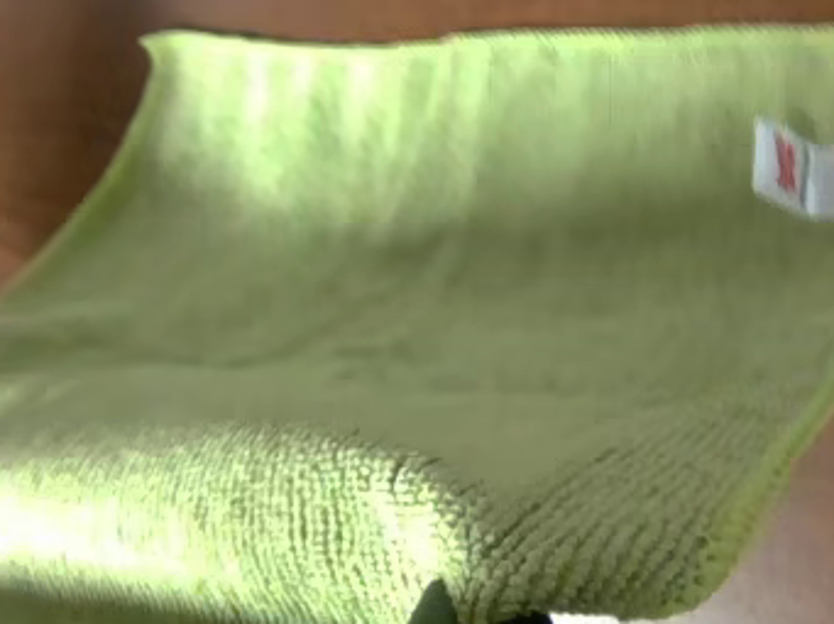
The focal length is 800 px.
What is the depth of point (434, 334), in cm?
25.7
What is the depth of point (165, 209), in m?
0.333
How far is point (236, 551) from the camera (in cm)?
14.5
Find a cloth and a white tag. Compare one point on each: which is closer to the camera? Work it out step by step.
Cloth: pixel (424, 336), depth: about 25.7 cm
White tag: pixel (815, 179), depth: about 22.2 cm
Comparison: 22.2 < 25.7
Answer: white tag
